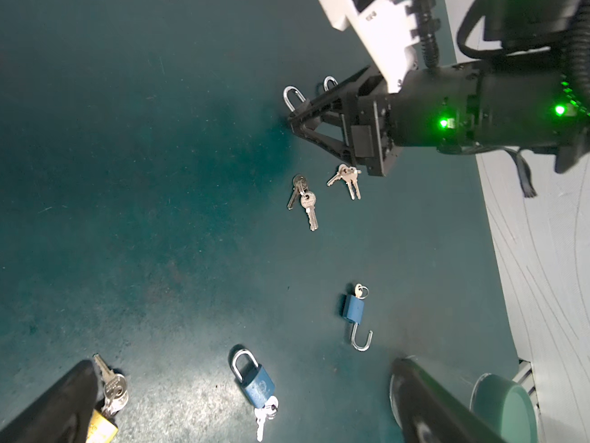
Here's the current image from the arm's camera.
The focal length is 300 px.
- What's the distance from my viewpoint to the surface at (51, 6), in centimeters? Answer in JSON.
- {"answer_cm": 19.2}
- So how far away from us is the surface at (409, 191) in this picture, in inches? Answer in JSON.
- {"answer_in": 18.7}
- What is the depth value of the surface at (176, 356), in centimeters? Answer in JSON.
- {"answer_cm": 23.2}
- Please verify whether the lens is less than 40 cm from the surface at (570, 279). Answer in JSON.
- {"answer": false}
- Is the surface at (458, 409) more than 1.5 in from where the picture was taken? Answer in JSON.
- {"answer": true}
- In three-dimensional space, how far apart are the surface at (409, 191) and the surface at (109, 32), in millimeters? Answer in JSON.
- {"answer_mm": 417}
